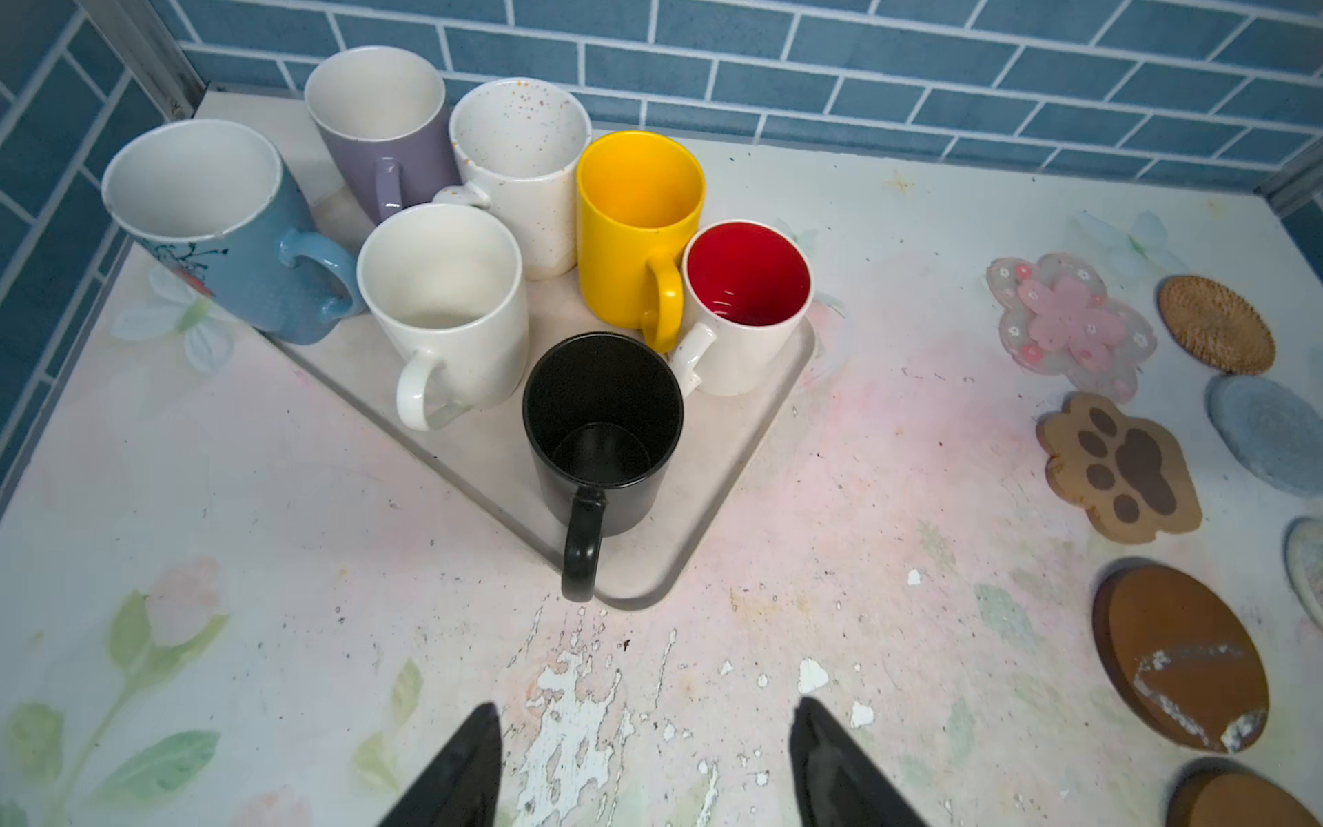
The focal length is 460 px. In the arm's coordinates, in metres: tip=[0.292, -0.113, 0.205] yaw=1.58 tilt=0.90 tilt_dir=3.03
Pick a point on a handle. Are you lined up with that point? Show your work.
Handle: pixel (590, 501)
Where the gripper would land if lowered vertically: (599, 677)
Gap right in the picture ≈ -0.011 m
Gap up in the picture ≈ 0.075 m
Picture right, in the arm's axes = (cos(yaw), sin(yaw)) = (cos(1.58), sin(1.58)) = (-0.009, 1.000)
Picture up, in the arm's axes = (-sin(yaw), cos(yaw)) = (-1.000, -0.009)
Move = gap right · picture right + gap up · picture up = -0.011 · (-0.009, 1.000) + 0.075 · (-1.000, -0.009) = (-0.075, -0.012) m
Target = tip + move = (0.292, -0.113) + (-0.075, -0.012) = (0.217, -0.125) m
Distance to move = √((-0.075)² + (-0.012)²) = 0.076 m
Lined up (within 0.02 m)? 0.076 ≥ 0.02, so no
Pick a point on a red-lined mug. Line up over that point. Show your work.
Red-lined mug: pixel (746, 271)
Where the gripper would land if lowered vertically: (599, 677)
Gap right in the picture ≈ 0.092 m
Gap up in the picture ≈ 0.245 m
Picture right, in the arm's axes = (cos(yaw), sin(yaw)) = (cos(1.58), sin(1.58)) = (-0.009, 1.000)
Picture up, in the arm's axes = (-sin(yaw), cos(yaw)) = (-1.000, -0.009)
Move = gap right · picture right + gap up · picture up = 0.092 · (-0.009, 1.000) + 0.245 · (-1.000, -0.009) = (-0.246, 0.090) m
Target = tip + move = (0.292, -0.113) + (-0.246, 0.090) = (0.046, -0.023) m
Distance to move = √((-0.246)² + 0.090²) = 0.262 m
Lined up already (within 0.02 m)? 0.262 ≥ 0.02, so no
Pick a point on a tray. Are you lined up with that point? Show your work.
Tray: pixel (475, 452)
Where the gripper would land if lowered vertically: (599, 677)
Gap right in the picture ≈ -0.090 m
Gap up in the picture ≈ 0.130 m
Picture right, in the arm's axes = (cos(yaw), sin(yaw)) = (cos(1.58), sin(1.58)) = (-0.009, 1.000)
Picture up, in the arm's axes = (-sin(yaw), cos(yaw)) = (-1.000, -0.009)
Move = gap right · picture right + gap up · picture up = -0.090 · (-0.009, 1.000) + 0.130 · (-1.000, -0.009) = (-0.129, -0.091) m
Target = tip + move = (0.292, -0.113) + (-0.129, -0.091) = (0.163, -0.204) m
Distance to move = √((-0.129)² + (-0.091)²) = 0.158 m
Lined up (within 0.02 m)? 0.158 ≥ 0.02, so no
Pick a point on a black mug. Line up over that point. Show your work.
Black mug: pixel (608, 374)
Where the gripper would land if lowered vertically: (599, 677)
Gap right in the picture ≈ -0.004 m
Gap up in the picture ≈ 0.152 m
Picture right, in the arm's axes = (cos(yaw), sin(yaw)) = (cos(1.58), sin(1.58)) = (-0.009, 1.000)
Picture up, in the arm's axes = (-sin(yaw), cos(yaw)) = (-1.000, -0.009)
Move = gap right · picture right + gap up · picture up = -0.004 · (-0.009, 1.000) + 0.152 · (-1.000, -0.009) = (-0.152, -0.005) m
Target = tip + move = (0.292, -0.113) + (-0.152, -0.005) = (0.140, -0.118) m
Distance to move = √((-0.152)² + (-0.005)²) = 0.152 m
Lined up already (within 0.02 m)? 0.152 ≥ 0.02, so no
